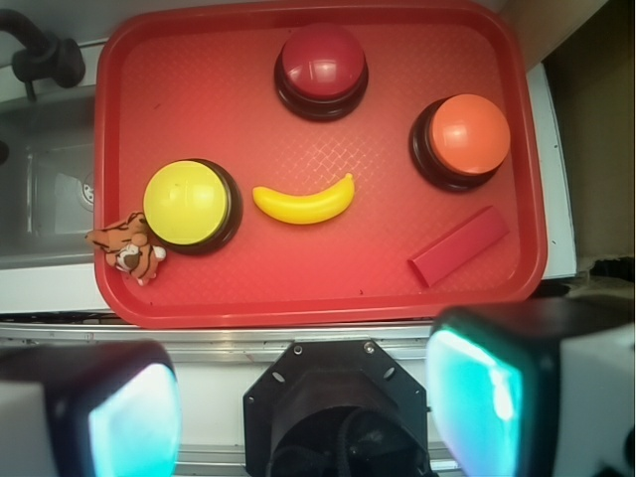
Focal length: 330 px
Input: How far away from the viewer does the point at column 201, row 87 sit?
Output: Depth: 31.2 cm.
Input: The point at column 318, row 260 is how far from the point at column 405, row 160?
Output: approx 12.6 cm
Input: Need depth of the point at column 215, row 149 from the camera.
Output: I'd say 30.7 cm.
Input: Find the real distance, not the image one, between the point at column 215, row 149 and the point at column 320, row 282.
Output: About 15.9 cm apart.
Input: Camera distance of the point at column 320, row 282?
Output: Around 29.9 cm.
